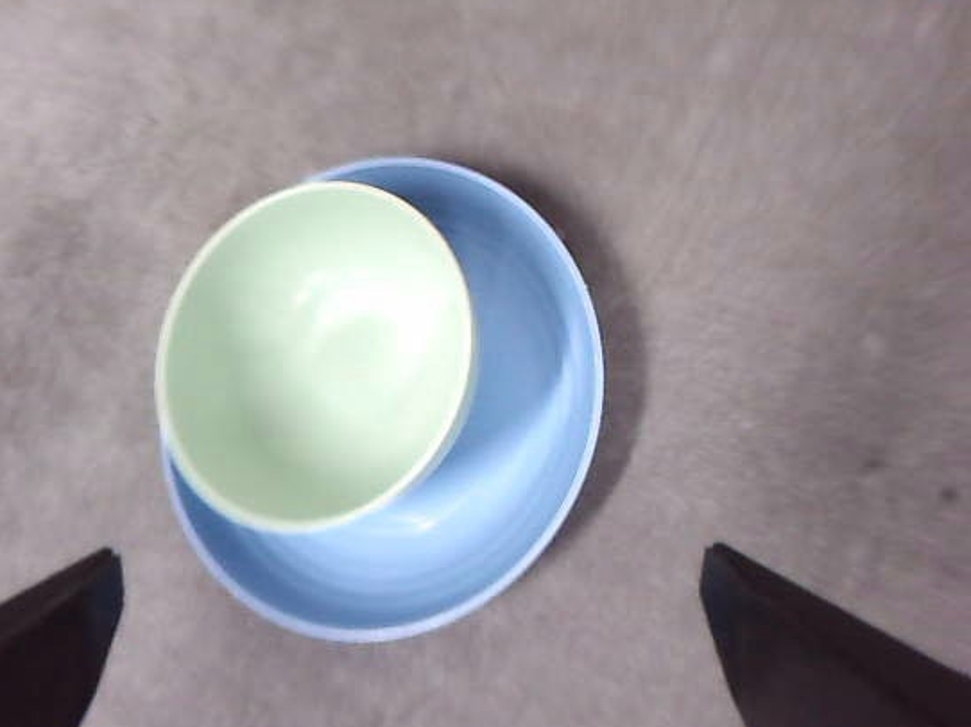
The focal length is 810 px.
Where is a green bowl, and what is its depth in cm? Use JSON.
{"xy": [316, 362], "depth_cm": 35.8}
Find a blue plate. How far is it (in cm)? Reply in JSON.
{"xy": [395, 573], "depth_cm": 32.8}
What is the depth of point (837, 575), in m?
0.275
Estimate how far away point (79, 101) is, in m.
0.465
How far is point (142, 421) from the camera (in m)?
0.404
